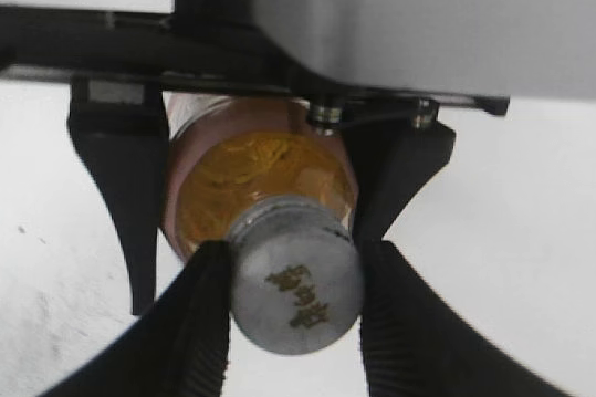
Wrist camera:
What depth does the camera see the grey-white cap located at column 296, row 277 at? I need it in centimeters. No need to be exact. 11 cm
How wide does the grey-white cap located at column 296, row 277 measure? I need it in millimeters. 26 mm
